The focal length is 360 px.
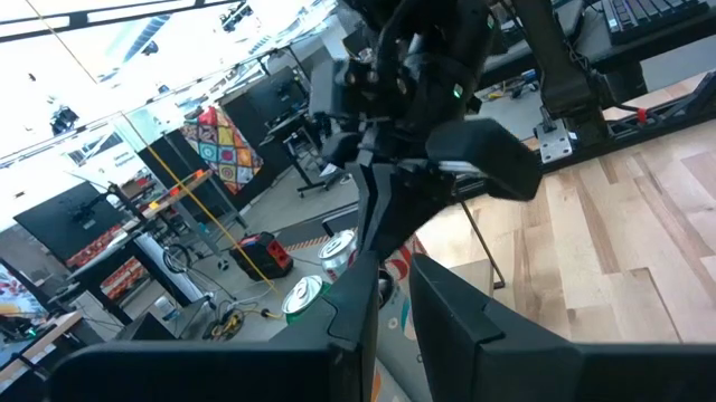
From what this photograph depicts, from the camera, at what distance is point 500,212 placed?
0.63m

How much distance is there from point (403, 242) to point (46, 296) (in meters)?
4.39

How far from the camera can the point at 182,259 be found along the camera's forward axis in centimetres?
365.0

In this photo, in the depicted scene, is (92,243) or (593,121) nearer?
(593,121)

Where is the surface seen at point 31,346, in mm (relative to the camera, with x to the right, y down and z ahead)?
(-1857, 805, 2025)

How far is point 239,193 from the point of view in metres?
5.16

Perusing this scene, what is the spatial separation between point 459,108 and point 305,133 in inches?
177.33

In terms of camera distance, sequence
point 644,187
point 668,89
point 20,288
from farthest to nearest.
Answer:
point 20,288 > point 668,89 > point 644,187

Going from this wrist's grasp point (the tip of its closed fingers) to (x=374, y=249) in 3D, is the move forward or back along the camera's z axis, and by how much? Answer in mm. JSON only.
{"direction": "forward", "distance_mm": 142}

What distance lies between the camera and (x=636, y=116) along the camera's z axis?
60.8 centimetres

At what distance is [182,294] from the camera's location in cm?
330.1

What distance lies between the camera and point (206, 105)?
4931mm

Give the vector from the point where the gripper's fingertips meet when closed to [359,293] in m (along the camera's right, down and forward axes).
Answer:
(-0.010, 0.000, -0.034)

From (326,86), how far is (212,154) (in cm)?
519.0

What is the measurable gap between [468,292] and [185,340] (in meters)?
3.36

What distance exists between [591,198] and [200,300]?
135.04 inches

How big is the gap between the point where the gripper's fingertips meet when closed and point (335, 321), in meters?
0.05

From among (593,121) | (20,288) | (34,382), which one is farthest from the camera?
(20,288)

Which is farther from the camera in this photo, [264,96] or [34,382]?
[264,96]

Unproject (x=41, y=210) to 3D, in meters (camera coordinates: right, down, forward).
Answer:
(-2.246, 0.043, 2.521)

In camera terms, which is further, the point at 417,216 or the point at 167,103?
the point at 167,103

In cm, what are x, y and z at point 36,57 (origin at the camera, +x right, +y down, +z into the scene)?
(-353.7, -160.2, 390.9)

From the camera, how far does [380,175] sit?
243 millimetres

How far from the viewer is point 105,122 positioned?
4475 mm

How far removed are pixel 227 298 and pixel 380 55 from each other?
11.206 feet

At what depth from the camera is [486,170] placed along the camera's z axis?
0.18m

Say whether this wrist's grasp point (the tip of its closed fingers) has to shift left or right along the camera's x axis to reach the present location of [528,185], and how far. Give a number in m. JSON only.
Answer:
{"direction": "right", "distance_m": 0.081}
